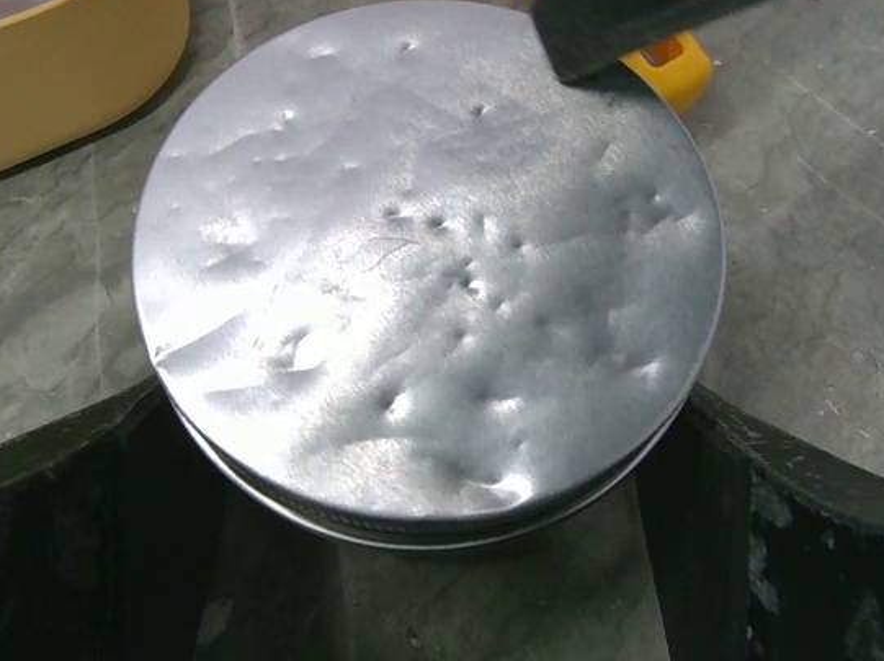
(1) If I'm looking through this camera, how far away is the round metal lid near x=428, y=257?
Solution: Approximately 0.094 m.
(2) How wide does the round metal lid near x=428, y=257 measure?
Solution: Approximately 0.078 m.
